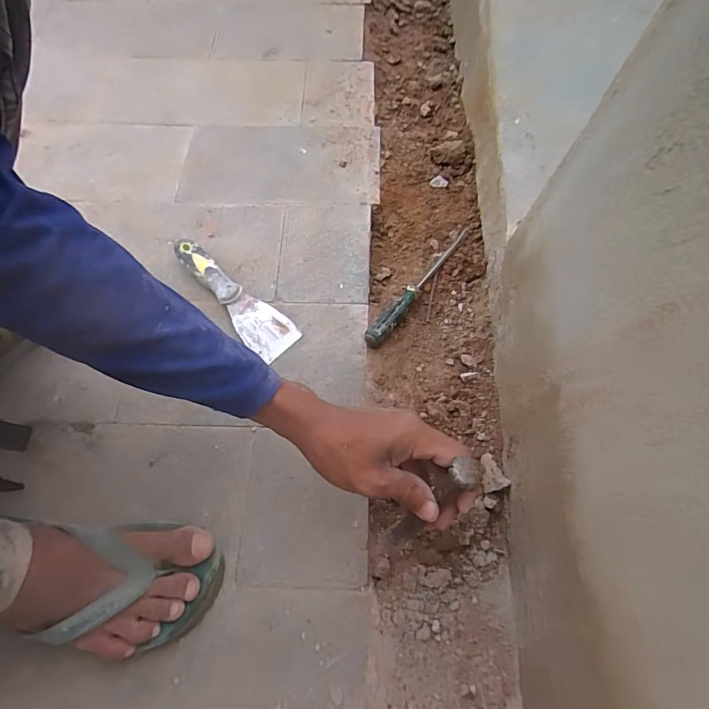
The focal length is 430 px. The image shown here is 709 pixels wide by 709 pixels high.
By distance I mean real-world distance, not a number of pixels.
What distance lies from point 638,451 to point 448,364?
259 millimetres

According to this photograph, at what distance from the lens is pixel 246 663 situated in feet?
1.226

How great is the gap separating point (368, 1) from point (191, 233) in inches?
22.55

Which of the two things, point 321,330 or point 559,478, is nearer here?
point 559,478

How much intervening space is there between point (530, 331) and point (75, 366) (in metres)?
0.489

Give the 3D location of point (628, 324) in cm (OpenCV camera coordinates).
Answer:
(16.4, -1.8, 25.7)

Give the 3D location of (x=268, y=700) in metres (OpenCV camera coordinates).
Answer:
(-0.072, 0.291, 0.362)

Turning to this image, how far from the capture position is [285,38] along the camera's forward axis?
0.731 metres

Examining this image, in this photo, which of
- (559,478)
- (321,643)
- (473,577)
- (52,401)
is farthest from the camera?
(52,401)

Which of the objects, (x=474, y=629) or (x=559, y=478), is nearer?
(x=559, y=478)

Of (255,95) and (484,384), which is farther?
(255,95)

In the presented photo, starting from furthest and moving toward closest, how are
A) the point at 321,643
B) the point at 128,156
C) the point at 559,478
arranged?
the point at 128,156, the point at 321,643, the point at 559,478

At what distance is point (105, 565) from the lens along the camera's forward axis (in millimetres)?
356

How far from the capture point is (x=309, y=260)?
21.25 inches

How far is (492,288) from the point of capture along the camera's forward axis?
511 mm

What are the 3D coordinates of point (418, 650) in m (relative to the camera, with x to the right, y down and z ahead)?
(0.057, 0.268, 0.389)

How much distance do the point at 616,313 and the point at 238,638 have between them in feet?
1.314

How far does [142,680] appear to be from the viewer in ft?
1.217

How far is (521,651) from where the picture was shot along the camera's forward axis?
0.378m

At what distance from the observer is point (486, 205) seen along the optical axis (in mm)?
557

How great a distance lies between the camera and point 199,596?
1.228ft

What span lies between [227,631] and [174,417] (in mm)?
212

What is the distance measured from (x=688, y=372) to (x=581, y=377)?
98 mm
